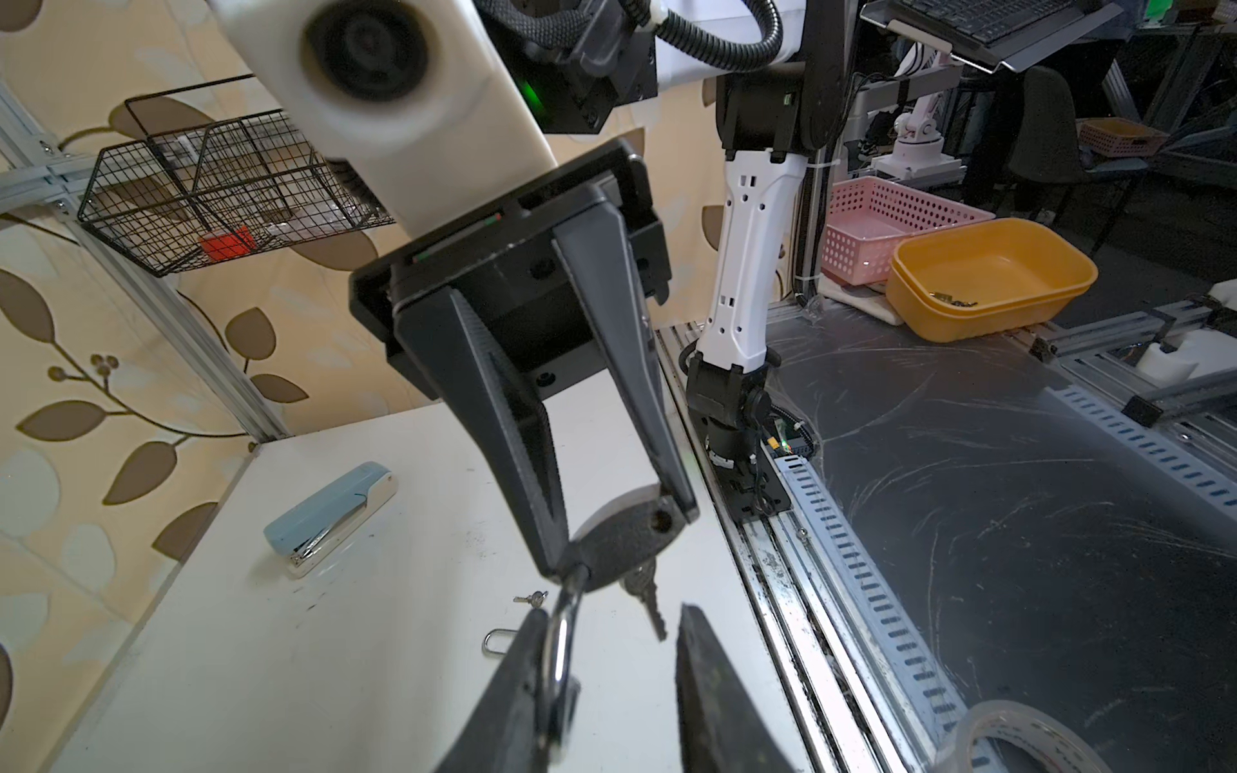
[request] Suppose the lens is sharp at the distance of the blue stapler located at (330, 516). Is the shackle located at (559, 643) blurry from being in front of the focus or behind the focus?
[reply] In front of the focus
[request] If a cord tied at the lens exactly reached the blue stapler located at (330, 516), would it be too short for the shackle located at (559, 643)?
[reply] No
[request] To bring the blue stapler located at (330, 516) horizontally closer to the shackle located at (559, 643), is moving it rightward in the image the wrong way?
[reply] No
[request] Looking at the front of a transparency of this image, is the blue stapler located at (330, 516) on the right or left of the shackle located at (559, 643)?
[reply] Left
